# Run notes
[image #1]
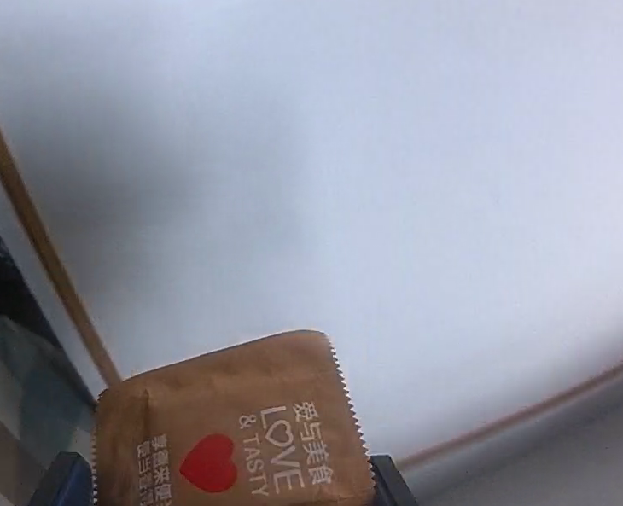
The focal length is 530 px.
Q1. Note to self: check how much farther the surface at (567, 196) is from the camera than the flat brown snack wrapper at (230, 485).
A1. 324 mm

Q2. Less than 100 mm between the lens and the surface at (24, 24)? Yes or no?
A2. No

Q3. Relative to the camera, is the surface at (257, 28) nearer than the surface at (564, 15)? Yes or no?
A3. Yes

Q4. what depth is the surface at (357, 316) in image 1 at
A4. 422 mm

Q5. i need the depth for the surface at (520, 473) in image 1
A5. 648 mm

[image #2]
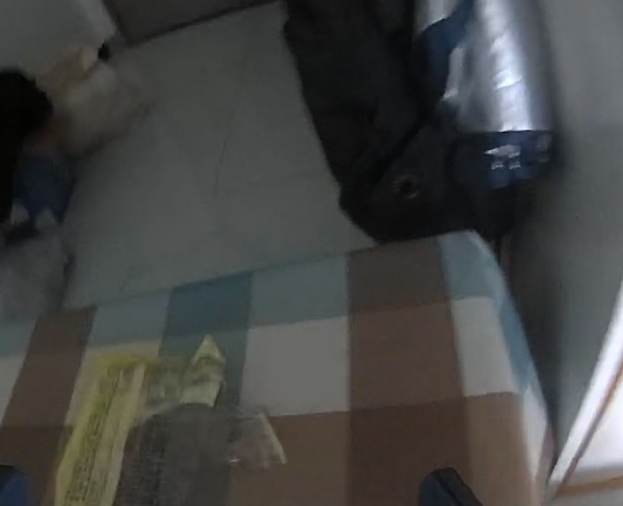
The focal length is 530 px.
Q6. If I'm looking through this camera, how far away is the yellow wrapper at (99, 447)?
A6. 277 mm

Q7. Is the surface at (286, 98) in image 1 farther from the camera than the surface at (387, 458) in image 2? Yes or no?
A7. Yes

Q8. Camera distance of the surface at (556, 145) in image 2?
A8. 317 mm

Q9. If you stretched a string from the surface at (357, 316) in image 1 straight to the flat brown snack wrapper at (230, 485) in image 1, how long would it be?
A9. 324 mm

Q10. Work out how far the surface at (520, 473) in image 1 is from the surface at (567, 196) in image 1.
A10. 420 mm

